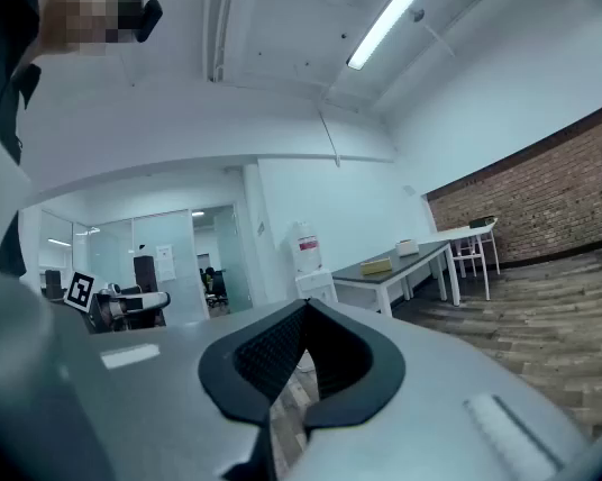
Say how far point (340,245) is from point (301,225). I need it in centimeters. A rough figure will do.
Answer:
64
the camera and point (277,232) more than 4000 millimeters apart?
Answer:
no
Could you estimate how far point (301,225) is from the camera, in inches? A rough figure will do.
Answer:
56
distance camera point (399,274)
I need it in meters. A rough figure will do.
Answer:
1.06
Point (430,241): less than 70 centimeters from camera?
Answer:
no
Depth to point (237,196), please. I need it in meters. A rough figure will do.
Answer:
3.41
